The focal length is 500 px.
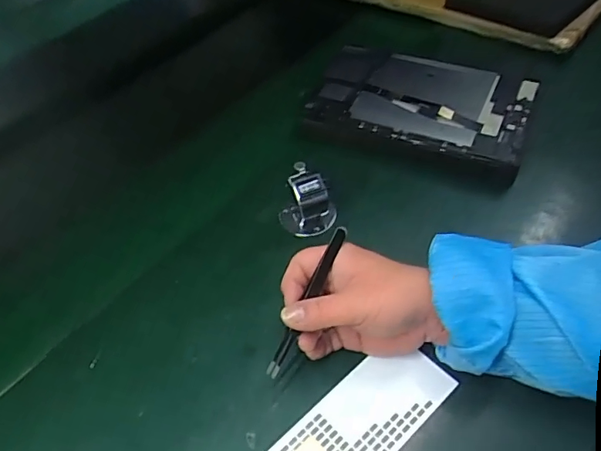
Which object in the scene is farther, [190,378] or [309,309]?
[190,378]

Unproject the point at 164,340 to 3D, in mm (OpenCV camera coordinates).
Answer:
(-115, 98, 429)

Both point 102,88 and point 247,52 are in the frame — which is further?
point 247,52

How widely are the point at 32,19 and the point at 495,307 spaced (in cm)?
106.4

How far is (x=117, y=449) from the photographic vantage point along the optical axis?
36.7 cm

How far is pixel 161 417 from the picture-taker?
383mm

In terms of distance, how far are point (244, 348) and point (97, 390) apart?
0.386ft

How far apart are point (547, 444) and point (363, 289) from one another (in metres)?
0.164

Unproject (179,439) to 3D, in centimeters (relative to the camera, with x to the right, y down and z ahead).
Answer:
(-8.9, 15.8, 37.2)

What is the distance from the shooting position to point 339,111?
1.829 ft

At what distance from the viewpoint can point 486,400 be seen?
368 millimetres

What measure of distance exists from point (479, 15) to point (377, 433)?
0.496 metres

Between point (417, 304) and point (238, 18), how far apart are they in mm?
724

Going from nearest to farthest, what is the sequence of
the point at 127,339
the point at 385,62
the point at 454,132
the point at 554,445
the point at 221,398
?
the point at 554,445, the point at 221,398, the point at 127,339, the point at 454,132, the point at 385,62

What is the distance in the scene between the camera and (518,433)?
35.5 centimetres

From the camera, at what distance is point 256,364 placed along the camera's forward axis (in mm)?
404

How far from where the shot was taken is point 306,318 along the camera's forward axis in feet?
1.164

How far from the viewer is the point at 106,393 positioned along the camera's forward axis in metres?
0.393

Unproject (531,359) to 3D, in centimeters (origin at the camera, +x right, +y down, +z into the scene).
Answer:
(15.6, 9.1, 34.2)

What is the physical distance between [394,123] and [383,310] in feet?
0.801

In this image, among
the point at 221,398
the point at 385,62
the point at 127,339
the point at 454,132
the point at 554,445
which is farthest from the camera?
the point at 385,62

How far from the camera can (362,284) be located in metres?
0.362

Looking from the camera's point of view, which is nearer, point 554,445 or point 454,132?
point 554,445
